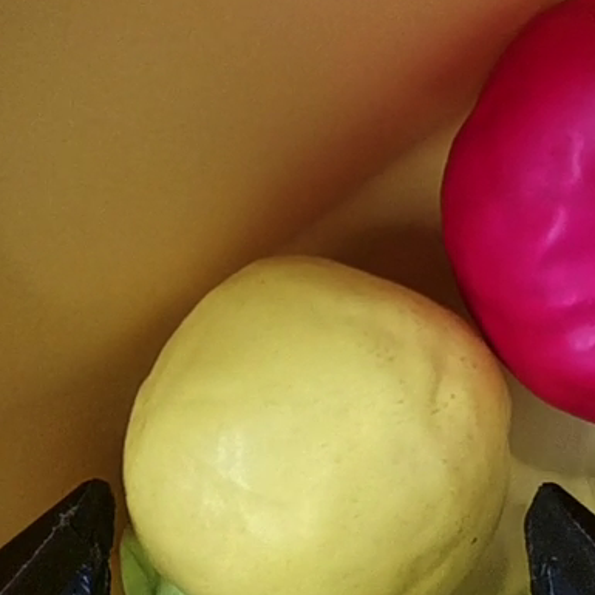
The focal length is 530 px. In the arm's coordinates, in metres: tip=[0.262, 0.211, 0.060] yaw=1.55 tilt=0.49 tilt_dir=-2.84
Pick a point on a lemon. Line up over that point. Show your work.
Lemon: pixel (320, 436)
Spot straight below the gripper: (321, 518)
Gap right in the image ≈ 0.003 m
Gap up in the image ≈ 0.026 m
Image right, in the arm's axes = (cos(yaw), sin(yaw)) = (cos(1.55), sin(1.55)) = (0.021, 1.000)
Image up, in the arm's axes = (-sin(yaw), cos(yaw)) = (-1.000, 0.021)
Move = gap right · image right + gap up · image up = 0.003 · (0.021, 1.000) + 0.026 · (-1.000, 0.021) = (-0.026, 0.004) m
Target = tip + move = (0.262, 0.211) + (-0.026, 0.004) = (0.236, 0.215) m
Length of the move = √((-0.026)² + 0.004²) = 0.026 m
Lined up already (within 0.02 m)? 0.026 ≥ 0.02, so no
